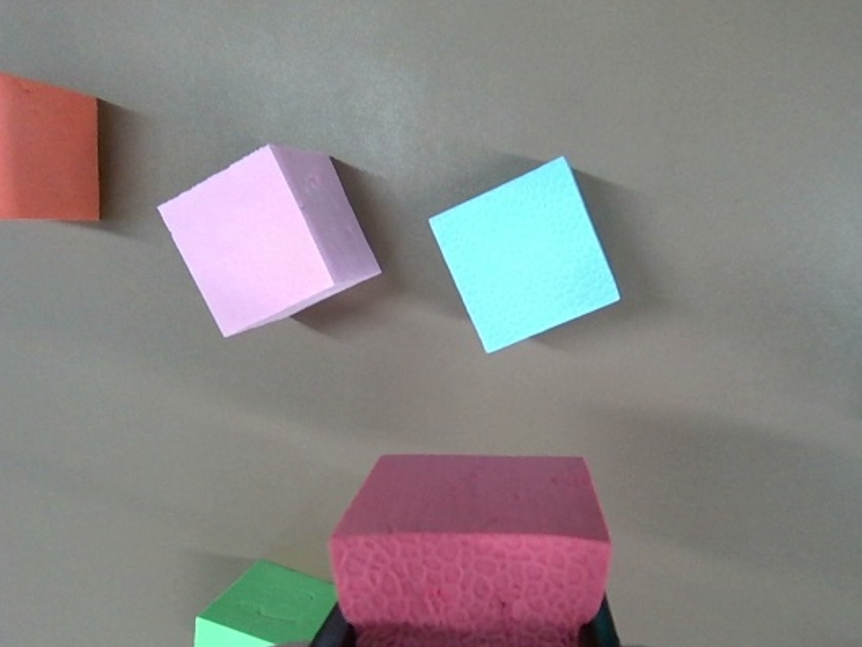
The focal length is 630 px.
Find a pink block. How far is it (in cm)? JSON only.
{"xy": [268, 235], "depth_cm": 26.7}
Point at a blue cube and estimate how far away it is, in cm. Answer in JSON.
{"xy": [520, 248], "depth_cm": 25.2}
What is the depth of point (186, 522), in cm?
38.5
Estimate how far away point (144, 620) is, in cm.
41.2
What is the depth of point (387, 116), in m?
0.304
